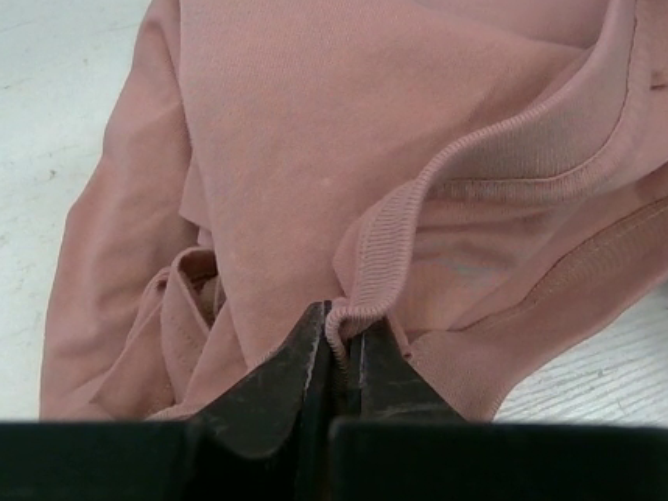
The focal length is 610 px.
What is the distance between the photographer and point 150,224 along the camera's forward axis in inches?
8.45

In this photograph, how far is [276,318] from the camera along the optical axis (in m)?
0.175

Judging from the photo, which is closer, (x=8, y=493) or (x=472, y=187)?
(x=8, y=493)

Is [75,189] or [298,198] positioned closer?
[298,198]

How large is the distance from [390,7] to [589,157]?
0.255 ft

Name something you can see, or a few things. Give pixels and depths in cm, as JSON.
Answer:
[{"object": "t-shirt", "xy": [399, 75], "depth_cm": 17.7}]

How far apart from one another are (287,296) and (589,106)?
94 millimetres

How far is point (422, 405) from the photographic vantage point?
86 mm

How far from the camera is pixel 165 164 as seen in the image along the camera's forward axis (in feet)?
0.710

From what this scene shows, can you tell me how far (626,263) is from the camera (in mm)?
177

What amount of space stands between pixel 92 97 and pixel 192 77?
0.247ft

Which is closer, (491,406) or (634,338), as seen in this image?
(491,406)

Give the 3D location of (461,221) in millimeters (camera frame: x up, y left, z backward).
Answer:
(7, -33, -158)

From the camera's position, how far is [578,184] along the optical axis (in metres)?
0.149

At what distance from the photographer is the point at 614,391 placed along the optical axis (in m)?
0.221

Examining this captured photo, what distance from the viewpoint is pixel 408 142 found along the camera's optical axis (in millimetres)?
174

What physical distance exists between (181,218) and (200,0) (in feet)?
0.237

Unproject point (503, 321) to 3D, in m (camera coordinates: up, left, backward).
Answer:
(-0.022, -0.052, -0.185)
